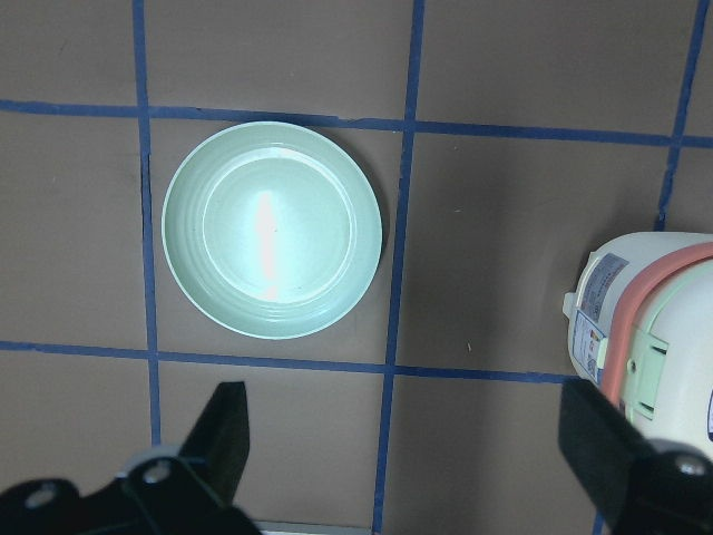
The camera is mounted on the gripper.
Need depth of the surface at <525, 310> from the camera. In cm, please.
50.1 centimeters
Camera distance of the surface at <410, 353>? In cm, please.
51.2 centimeters
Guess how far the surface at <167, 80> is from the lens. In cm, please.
47.2 centimeters
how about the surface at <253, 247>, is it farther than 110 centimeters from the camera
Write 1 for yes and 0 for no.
0
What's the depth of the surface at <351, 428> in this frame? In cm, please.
52.8 centimeters
